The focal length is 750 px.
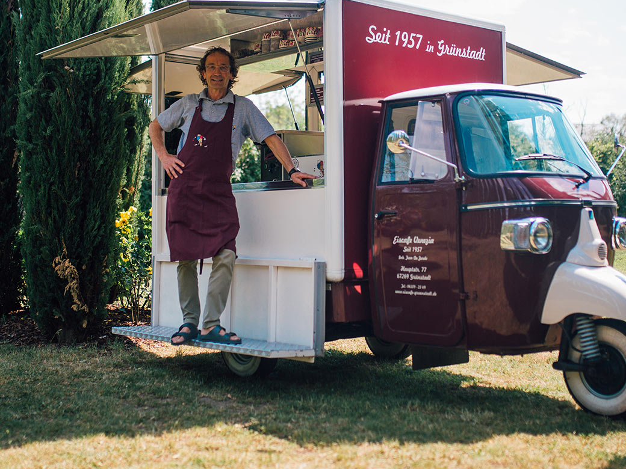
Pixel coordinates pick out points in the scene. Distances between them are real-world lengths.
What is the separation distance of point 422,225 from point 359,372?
1799mm

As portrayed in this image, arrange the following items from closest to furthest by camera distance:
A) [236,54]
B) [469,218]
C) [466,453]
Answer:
1. [466,453]
2. [469,218]
3. [236,54]

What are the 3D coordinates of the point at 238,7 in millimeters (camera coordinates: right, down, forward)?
(-506, -1535, 4983)

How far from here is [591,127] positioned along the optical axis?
45.2 meters

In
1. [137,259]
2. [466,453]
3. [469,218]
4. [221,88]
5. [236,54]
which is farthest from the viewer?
[137,259]

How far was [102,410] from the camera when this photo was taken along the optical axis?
491 cm

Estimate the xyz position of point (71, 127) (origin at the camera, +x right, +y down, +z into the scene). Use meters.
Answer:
(-2.32, -1.03, 7.07)

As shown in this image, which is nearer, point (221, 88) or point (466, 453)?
point (466, 453)

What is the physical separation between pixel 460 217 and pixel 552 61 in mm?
3058

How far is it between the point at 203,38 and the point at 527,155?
2.85m

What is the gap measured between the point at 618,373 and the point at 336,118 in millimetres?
2409

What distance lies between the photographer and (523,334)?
4539mm

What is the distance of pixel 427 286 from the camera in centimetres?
487

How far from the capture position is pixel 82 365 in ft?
20.9

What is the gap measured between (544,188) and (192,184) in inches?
97.3

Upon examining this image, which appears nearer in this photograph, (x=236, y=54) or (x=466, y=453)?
(x=466, y=453)

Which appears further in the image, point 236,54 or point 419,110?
point 236,54

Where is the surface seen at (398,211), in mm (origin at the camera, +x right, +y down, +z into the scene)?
(571, -152, 4995)

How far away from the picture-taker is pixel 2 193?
27.7 ft

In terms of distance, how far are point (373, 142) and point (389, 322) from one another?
1.31 meters

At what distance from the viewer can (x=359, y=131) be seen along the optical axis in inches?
210

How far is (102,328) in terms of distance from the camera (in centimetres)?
765

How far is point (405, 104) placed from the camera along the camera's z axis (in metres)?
5.15
